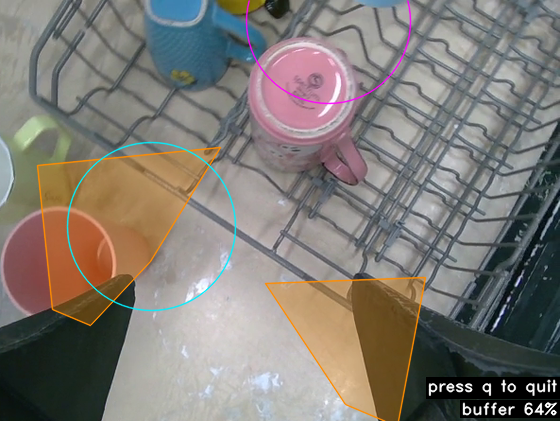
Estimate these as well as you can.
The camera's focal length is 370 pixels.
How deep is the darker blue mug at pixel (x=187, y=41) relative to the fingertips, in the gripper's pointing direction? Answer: 0.244 m.
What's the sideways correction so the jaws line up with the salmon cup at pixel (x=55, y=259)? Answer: Left 0.176 m.
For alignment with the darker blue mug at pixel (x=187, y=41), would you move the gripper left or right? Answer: Left.
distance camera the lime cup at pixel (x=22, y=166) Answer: 0.300 m.
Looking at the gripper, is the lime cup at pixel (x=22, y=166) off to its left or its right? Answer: Left.
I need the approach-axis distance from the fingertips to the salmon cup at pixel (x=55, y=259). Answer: 0.115 m.
